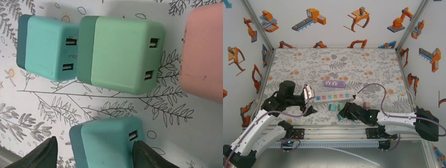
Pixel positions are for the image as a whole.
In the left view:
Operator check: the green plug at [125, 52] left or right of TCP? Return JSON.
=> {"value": "right"}
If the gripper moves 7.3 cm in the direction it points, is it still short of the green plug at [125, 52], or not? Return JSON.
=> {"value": false}
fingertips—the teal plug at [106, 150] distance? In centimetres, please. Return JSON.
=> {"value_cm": 1.2}
